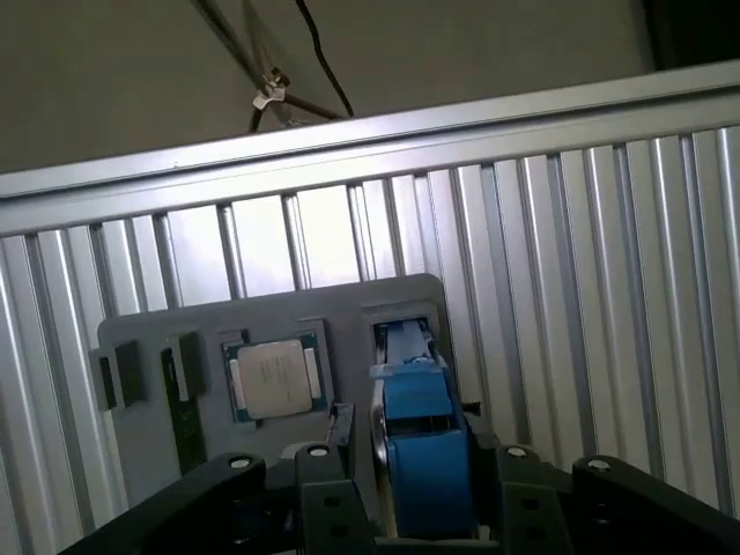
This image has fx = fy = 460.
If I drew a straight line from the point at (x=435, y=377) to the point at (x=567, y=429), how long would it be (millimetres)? 180 millimetres
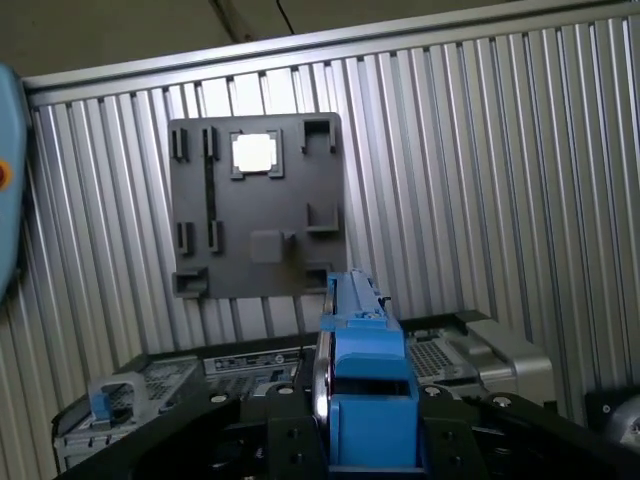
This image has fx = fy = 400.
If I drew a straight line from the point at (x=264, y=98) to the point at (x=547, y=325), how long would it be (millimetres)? 441 millimetres
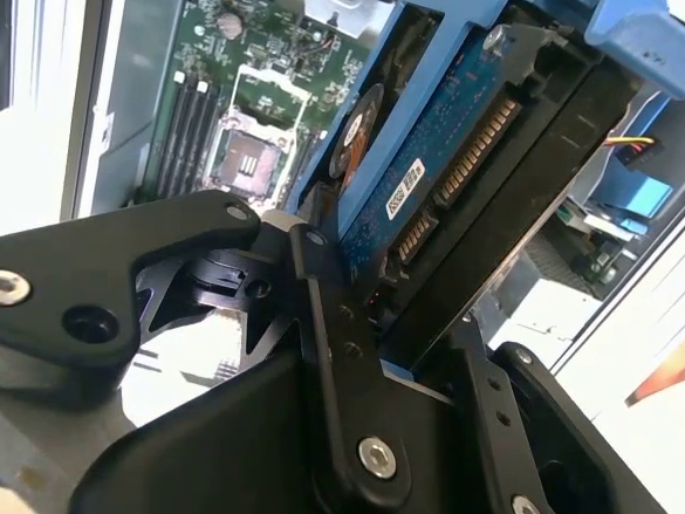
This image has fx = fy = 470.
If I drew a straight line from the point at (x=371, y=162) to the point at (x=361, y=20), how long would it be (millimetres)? 238 millimetres
